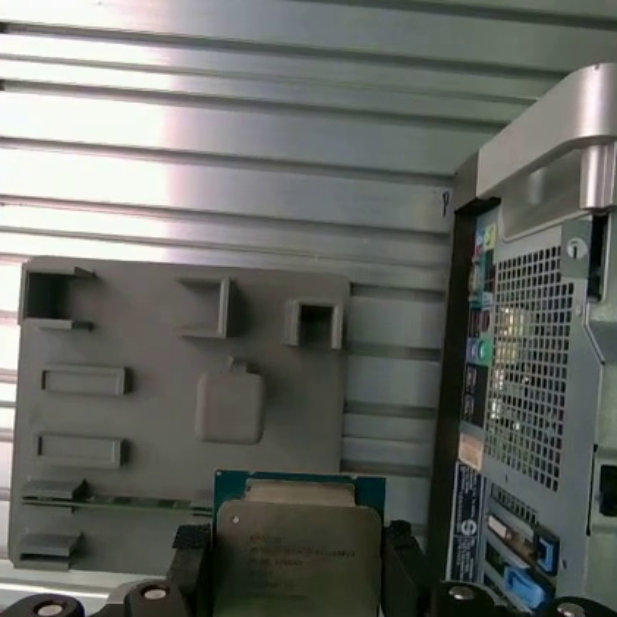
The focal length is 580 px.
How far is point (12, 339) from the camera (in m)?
0.395
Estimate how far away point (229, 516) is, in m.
0.149
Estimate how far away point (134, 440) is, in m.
0.387
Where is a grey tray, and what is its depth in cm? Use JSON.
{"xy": [119, 447], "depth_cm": 37.5}
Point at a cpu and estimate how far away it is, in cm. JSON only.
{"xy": [286, 569], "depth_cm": 14.8}
